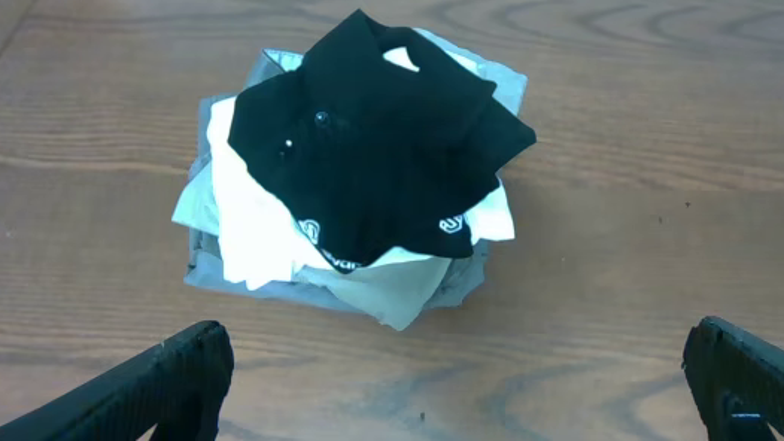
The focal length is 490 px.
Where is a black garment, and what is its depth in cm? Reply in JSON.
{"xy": [376, 142], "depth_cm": 37.0}
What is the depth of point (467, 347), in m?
0.440
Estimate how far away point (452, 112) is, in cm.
39.7
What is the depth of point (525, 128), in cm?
43.3
